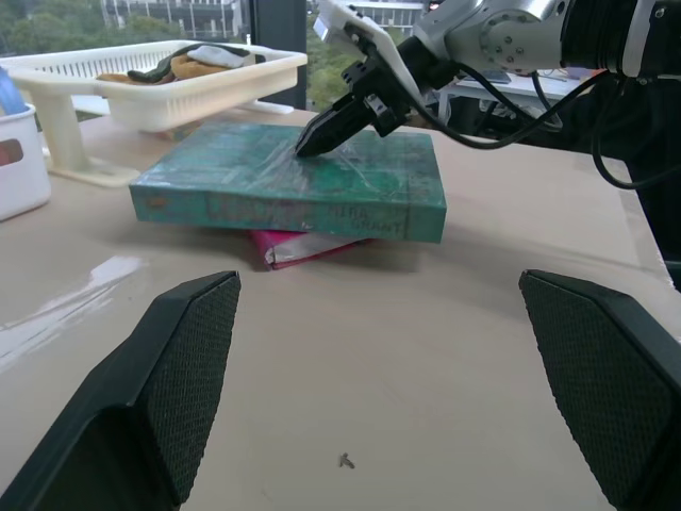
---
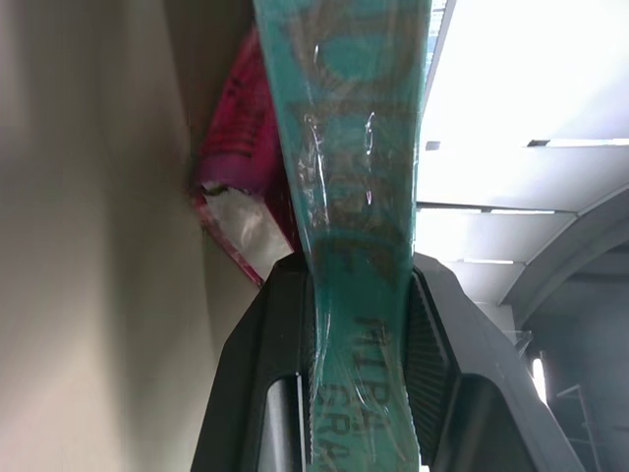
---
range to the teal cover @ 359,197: 7 centimeters.
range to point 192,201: 11 centimeters.
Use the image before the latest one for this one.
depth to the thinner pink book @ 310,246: 32 centimeters.
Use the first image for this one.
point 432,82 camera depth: 35 centimeters.
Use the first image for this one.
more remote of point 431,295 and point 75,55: Point 75,55.
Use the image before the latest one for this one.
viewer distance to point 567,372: 8 centimeters.
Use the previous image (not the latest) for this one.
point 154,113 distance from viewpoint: 42 centimeters.
